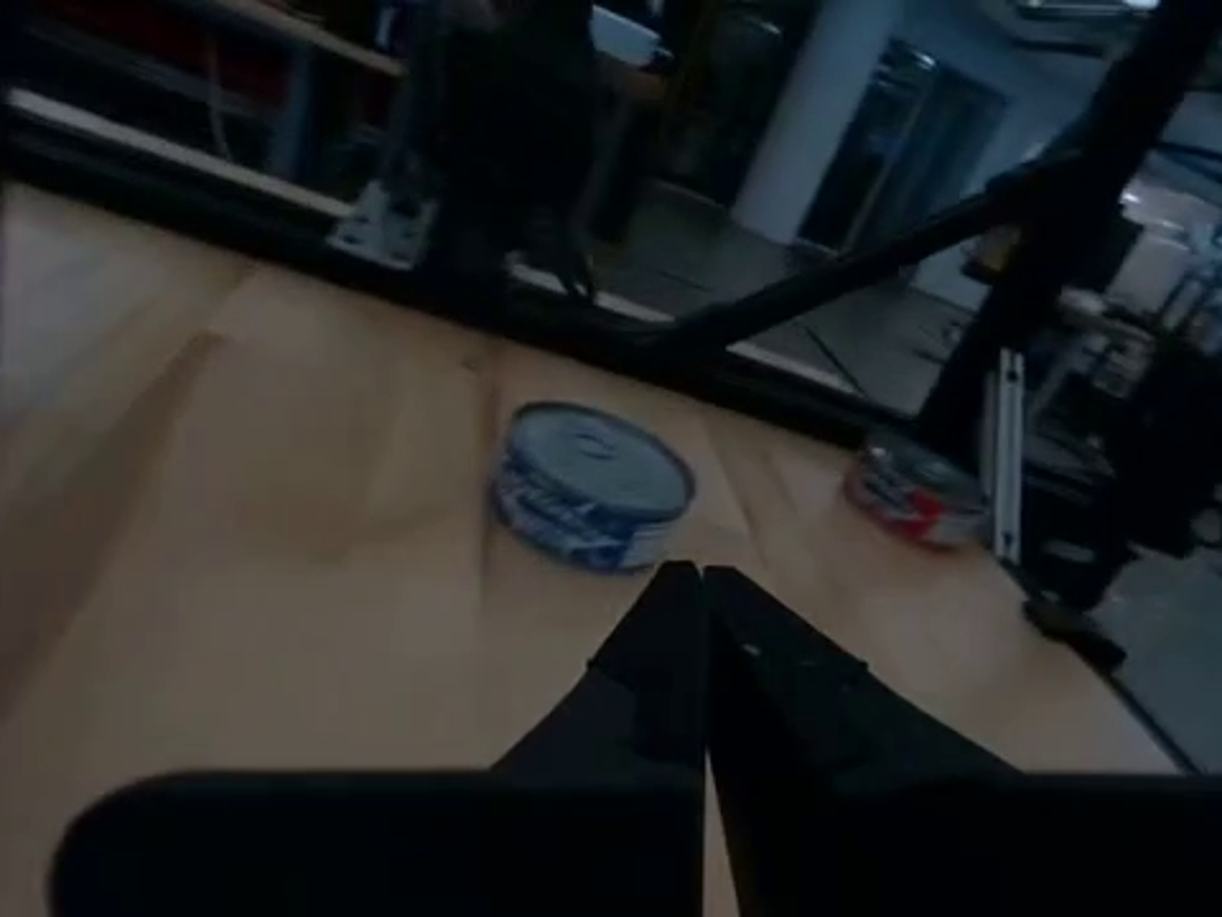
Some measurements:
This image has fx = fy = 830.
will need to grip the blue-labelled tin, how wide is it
7.4 cm.
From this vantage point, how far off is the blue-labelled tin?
32.8 cm.
